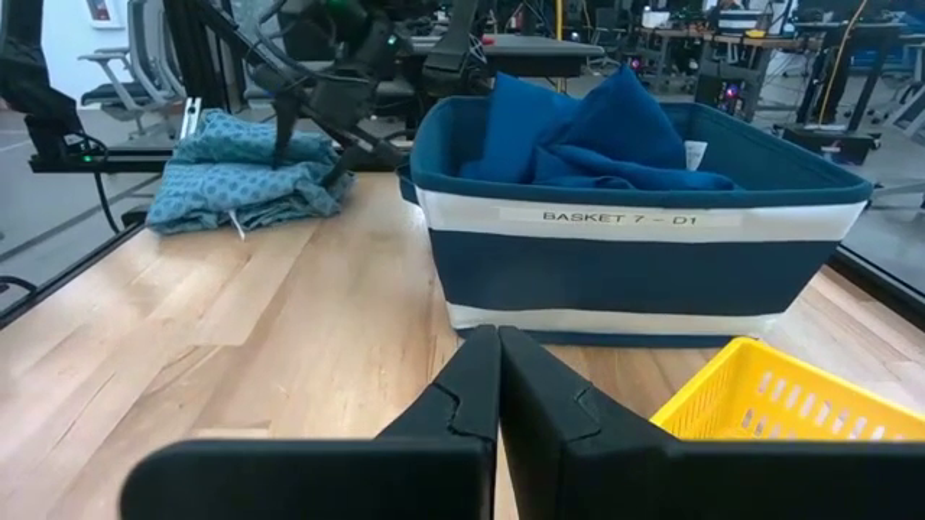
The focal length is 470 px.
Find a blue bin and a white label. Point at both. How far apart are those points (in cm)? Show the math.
Blue bin: pixel (612, 267), depth ≈ 29.4 cm
White label: pixel (695, 146), depth ≈ 47.1 cm
Difference across the image ≈ 18.8 cm
Depth difference = 47.1 - 29.4 = 17.7 cm
Straight-line distance = √(difference across the image² + depth difference²) = √(18.8² + 17.7²) = 25.8 cm
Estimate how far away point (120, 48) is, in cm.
328.6
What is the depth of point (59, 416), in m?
0.29
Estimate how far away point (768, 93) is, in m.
3.94
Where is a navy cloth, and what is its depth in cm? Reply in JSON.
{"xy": [599, 142], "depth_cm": 38.0}
